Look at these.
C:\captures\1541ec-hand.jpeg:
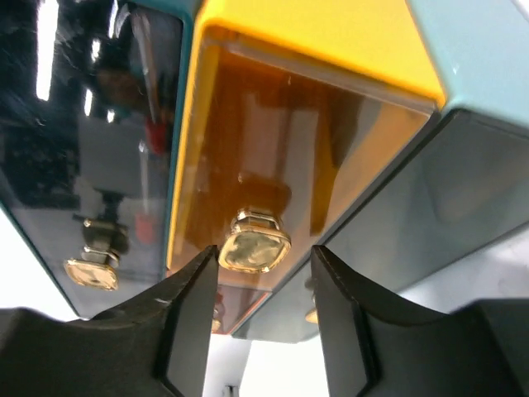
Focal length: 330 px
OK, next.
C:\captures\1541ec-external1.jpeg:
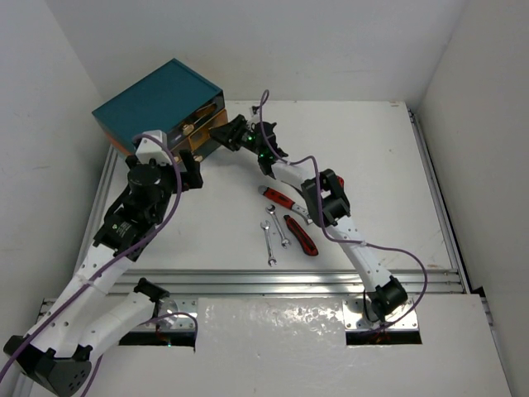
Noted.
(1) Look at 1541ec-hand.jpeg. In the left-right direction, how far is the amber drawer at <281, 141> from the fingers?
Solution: 0.6 centimeters to the right
